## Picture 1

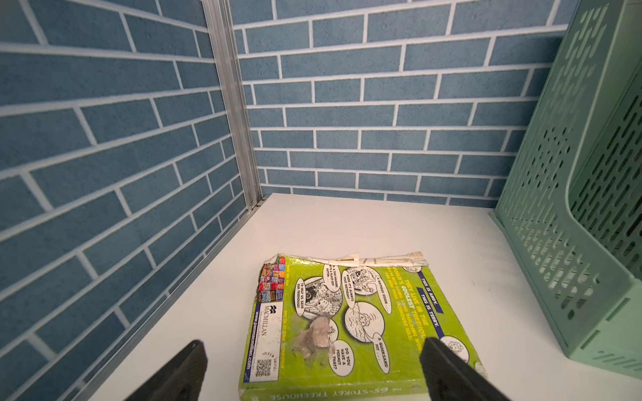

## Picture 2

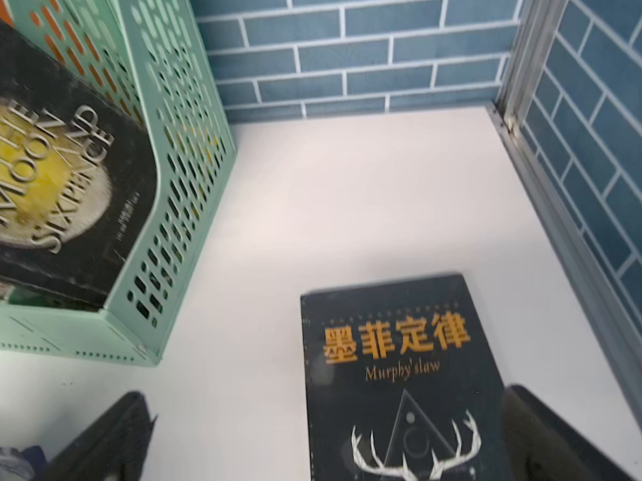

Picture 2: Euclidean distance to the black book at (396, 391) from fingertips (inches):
8.7
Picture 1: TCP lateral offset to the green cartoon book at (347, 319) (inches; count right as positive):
1.2
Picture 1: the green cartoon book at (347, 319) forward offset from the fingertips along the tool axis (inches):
3.3
